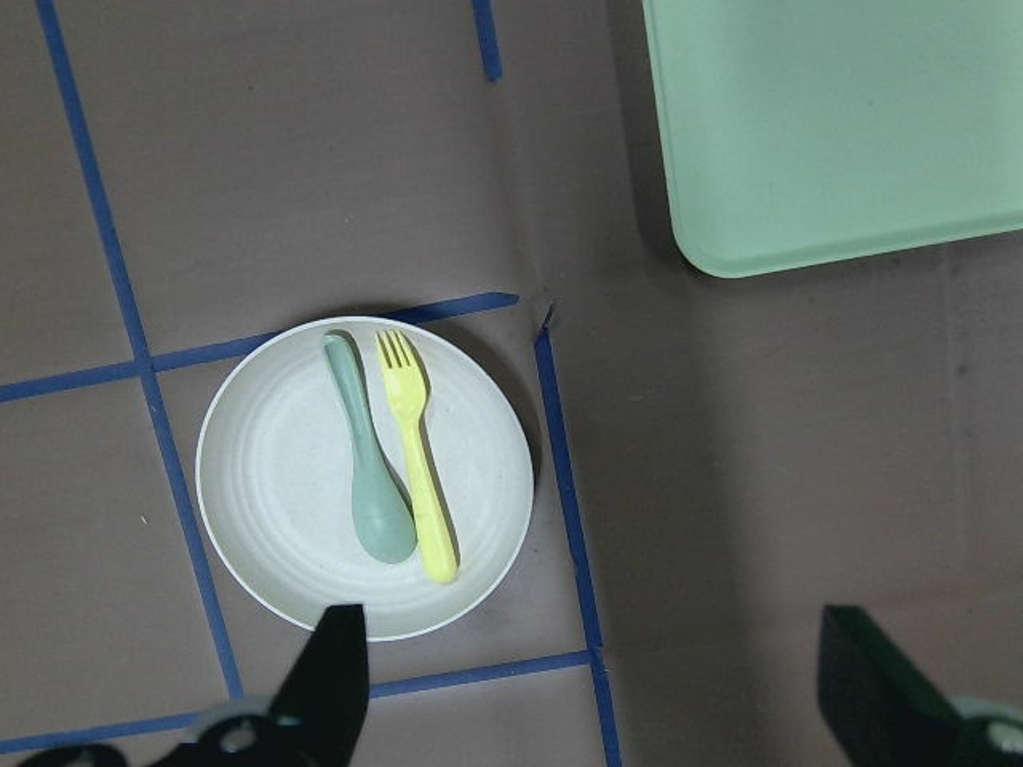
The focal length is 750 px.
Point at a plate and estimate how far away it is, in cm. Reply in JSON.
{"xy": [275, 446], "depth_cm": 46.3}
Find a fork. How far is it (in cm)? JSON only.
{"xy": [403, 374], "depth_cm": 44.1}
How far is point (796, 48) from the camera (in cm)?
41.2
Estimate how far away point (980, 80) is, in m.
0.414
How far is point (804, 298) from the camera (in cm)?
44.2
